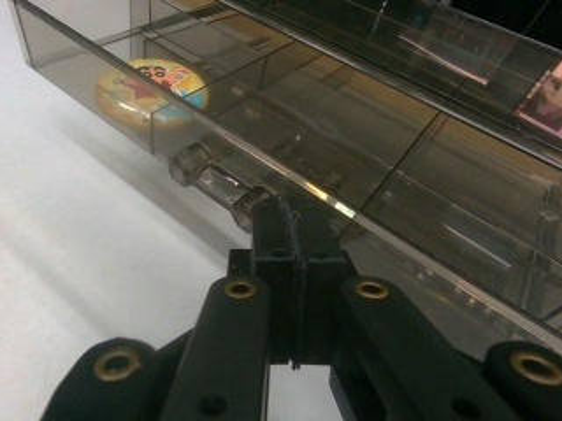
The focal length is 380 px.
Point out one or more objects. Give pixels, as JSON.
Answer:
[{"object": "smoky drawer box", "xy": [364, 132]}]

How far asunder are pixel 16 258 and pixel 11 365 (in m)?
0.05

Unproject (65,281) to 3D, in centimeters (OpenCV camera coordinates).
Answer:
(-9.7, 3.2, 16.3)

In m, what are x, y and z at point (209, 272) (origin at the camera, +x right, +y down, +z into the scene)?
(-0.035, 0.031, 0.185)

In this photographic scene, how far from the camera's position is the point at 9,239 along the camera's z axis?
0.554ft

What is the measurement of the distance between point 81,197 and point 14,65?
145 mm

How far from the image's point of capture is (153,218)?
199 mm

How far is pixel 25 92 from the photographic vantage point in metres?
0.24

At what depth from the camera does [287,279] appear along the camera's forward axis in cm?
7.7

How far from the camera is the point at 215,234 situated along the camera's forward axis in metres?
0.20

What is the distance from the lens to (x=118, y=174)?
21.3cm

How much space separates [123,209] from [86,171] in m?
0.04

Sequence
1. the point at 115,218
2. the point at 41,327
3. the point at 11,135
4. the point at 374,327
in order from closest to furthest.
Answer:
the point at 374,327, the point at 41,327, the point at 115,218, the point at 11,135

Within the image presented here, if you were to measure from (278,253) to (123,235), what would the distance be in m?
0.13

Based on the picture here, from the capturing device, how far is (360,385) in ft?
0.22

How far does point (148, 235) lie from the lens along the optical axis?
0.625ft

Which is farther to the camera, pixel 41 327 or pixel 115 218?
pixel 115 218

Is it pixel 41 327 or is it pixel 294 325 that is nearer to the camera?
pixel 294 325
